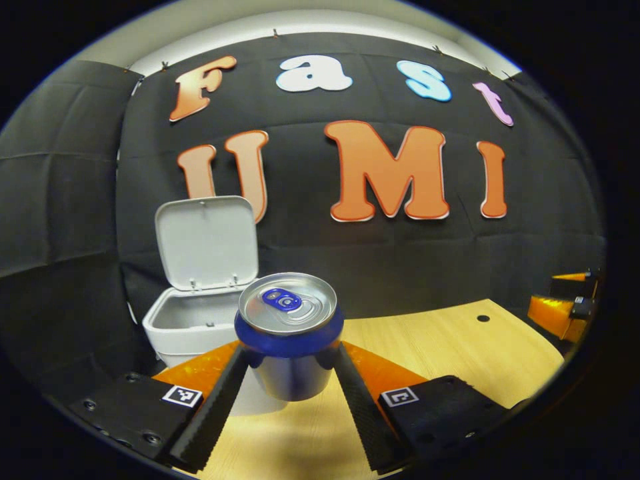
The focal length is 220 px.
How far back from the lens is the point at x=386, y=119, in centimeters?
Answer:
Roughly 55.1 cm
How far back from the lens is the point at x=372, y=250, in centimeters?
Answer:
Roughly 65.9 cm
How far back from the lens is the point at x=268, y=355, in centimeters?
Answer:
Roughly 9.1 cm
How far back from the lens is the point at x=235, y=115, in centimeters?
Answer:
Roughly 58.0 cm
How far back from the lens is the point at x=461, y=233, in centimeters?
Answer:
Roughly 63.3 cm
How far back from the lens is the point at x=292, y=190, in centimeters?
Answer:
Roughly 61.0 cm
